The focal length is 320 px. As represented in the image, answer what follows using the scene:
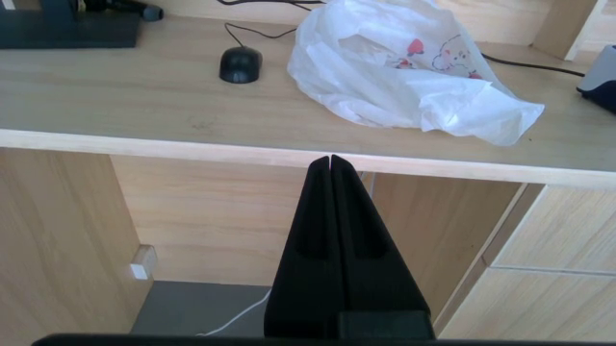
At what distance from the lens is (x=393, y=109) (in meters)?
0.296

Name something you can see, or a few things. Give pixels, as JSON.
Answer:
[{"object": "bag", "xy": [404, 66]}]

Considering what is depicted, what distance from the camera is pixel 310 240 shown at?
80 millimetres

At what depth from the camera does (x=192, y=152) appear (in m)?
0.278

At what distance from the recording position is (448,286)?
0.446m

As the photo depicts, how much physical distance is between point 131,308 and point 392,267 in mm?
1234

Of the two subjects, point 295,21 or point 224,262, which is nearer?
point 295,21

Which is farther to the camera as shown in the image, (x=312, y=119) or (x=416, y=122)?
(x=312, y=119)

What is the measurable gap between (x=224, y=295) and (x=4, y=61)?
0.955 m

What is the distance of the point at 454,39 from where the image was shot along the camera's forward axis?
0.453 metres

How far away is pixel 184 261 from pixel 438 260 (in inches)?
36.55

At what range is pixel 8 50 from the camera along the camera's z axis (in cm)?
43.4

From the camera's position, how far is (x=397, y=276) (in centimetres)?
6.7

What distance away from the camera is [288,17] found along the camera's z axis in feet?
2.138

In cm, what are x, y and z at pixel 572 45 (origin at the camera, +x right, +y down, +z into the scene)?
(50.4, -25.5, 59.6)

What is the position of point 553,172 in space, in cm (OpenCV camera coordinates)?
(22.2, -0.5, 28.2)

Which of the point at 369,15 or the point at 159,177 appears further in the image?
the point at 159,177

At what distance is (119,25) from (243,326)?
962 millimetres
